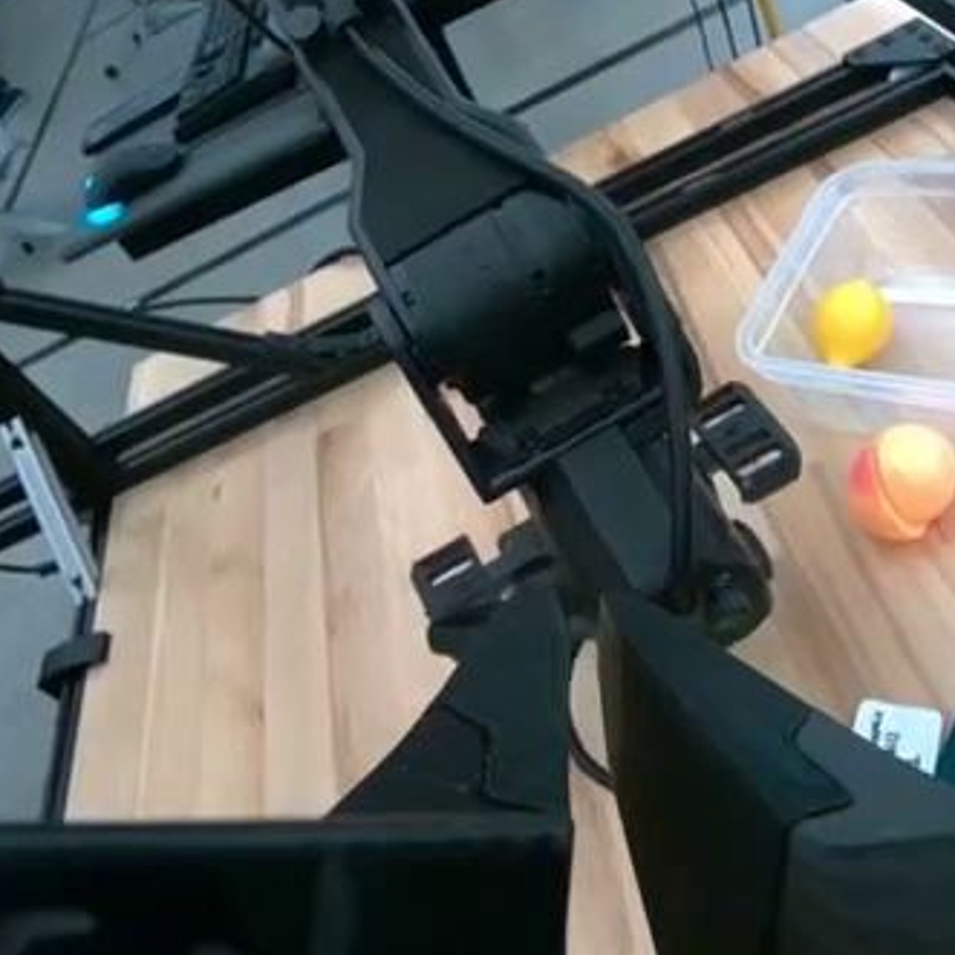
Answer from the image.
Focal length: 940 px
Report the vector from the camera to the yellow lemon as three numbers in cm, with axes x forward, y left, z up.
=> (52.1, -21.5, 8.2)
Give three numbers, x, y, z, in cm: the position of the white card relative to the camera, with axes x forward, y left, z up.
=> (41.2, -19.2, -11.2)
Determine the 3D coordinates of the peach in the camera frame, defined as x forward, y left, z up, and express them in cm.
=> (44.7, -20.8, 0.1)
